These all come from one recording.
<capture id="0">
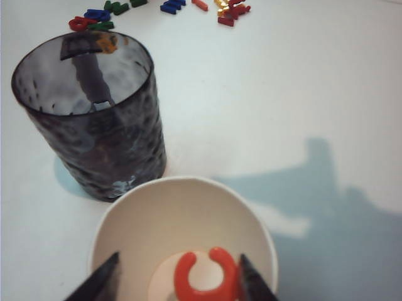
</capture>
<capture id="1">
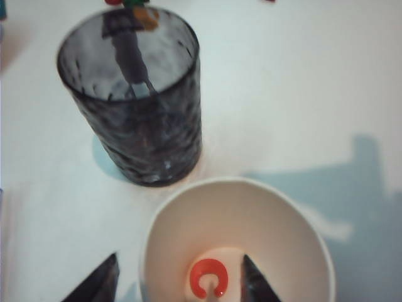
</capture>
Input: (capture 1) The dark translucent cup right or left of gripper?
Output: left
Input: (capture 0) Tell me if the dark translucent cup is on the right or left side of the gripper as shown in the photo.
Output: left
